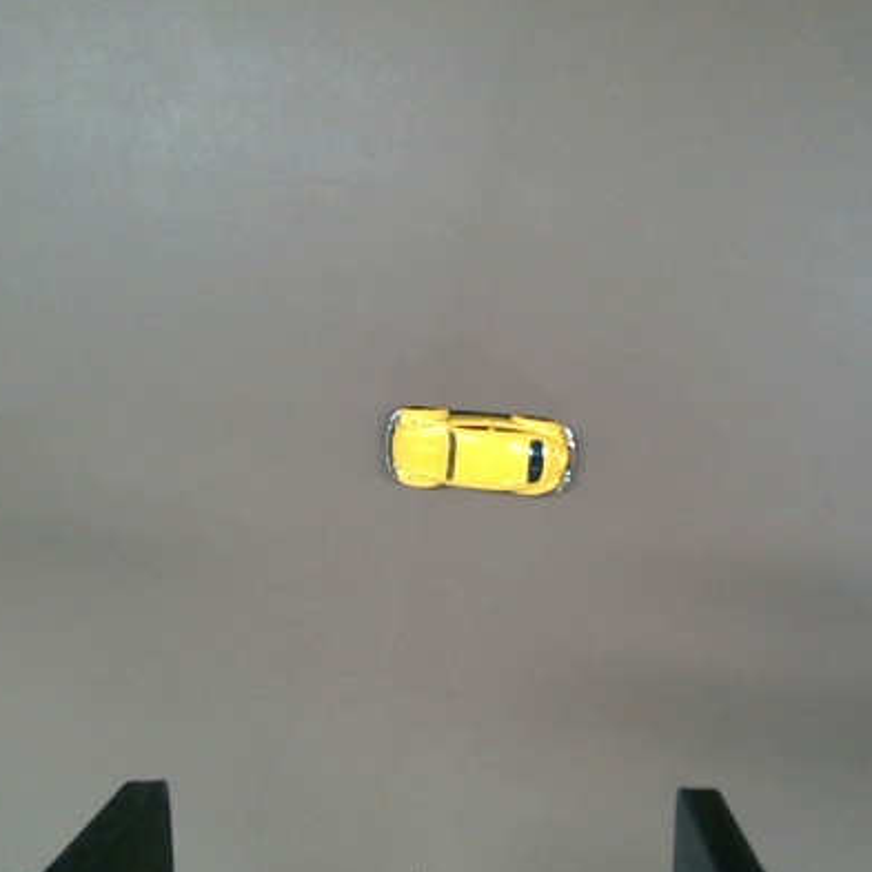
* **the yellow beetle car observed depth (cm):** 50.3
